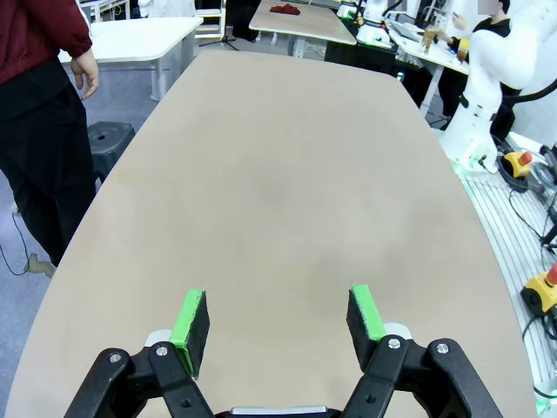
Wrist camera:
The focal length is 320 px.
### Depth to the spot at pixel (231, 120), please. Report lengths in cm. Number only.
56.5

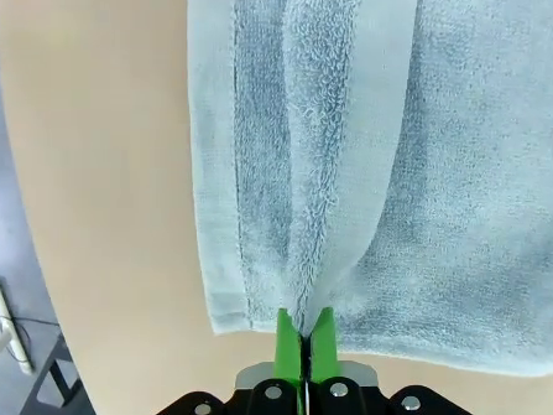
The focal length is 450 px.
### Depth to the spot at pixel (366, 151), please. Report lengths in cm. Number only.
14.5

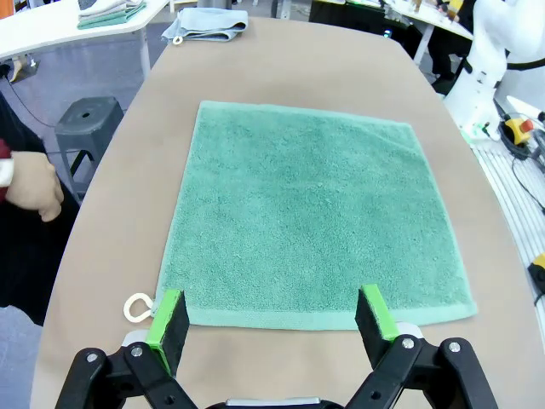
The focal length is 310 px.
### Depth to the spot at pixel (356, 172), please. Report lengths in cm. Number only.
40.2

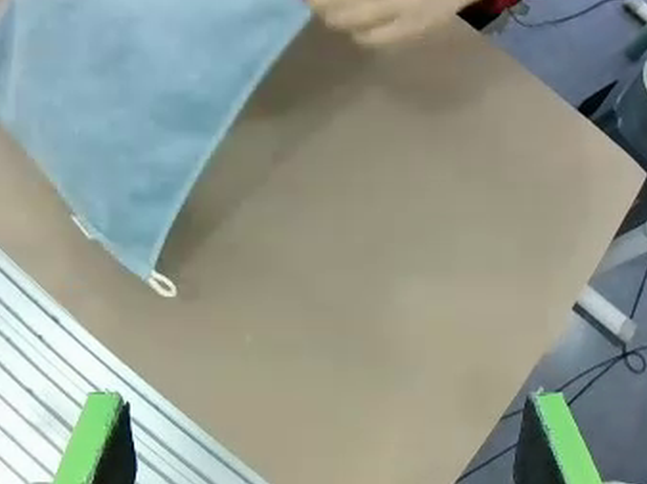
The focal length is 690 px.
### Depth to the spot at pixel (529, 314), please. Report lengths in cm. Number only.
77.8

